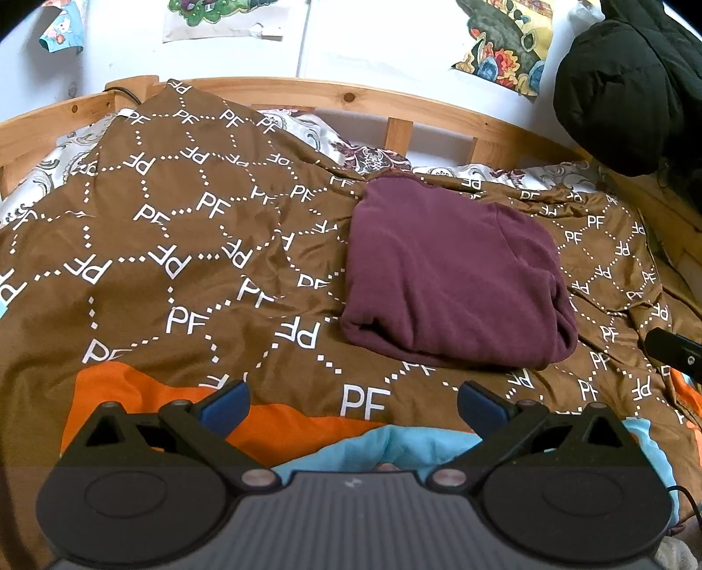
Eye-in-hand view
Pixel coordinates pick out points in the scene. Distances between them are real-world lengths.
**Question:** How much is the distance from pixel <529, 203> to pixel <132, 271>?
**Answer:** 54.4 cm

**Question:** I'd like the distance from the camera to pixel <132, 271>.
**Answer:** 19.9 cm

**Question:** Tell me the distance from the viewpoint to pixel <426, 311>.
**Answer:** 24.6 cm

**Question:** Find the distance between pixel <569, 266> and the camera.
**Answer:** 40.9 cm

